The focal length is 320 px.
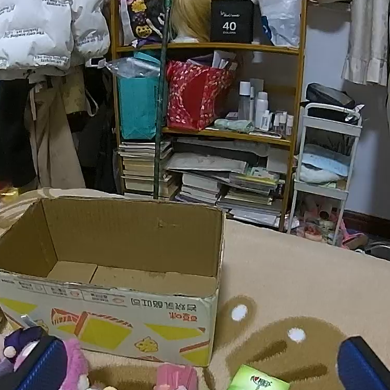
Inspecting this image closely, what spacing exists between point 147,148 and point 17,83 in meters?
0.588

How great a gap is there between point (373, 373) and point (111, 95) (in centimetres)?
140.6

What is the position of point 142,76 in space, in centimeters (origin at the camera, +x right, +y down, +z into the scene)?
(-18.3, -42.6, 107.9)

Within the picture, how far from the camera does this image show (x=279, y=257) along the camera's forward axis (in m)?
0.481

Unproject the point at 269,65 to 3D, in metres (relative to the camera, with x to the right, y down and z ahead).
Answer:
(0.301, -0.551, 1.240)

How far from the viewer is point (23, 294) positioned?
0.917 feet

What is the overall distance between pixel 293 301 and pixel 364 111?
3.509 ft

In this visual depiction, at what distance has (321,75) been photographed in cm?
117.8

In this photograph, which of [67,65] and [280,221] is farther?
[280,221]

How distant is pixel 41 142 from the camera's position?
1.208m

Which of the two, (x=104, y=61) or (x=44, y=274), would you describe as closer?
(x=44, y=274)

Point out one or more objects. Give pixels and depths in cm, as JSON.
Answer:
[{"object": "open cardboard box", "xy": [110, 312], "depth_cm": 27.1}, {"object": "tan flowered blanket", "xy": [360, 286], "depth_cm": 41.8}]

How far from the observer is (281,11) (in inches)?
36.14

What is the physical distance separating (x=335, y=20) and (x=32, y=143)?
130.3 cm

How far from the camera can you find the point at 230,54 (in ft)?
3.575

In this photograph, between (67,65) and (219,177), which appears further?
(219,177)

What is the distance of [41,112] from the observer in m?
1.141

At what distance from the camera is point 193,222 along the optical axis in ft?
1.263
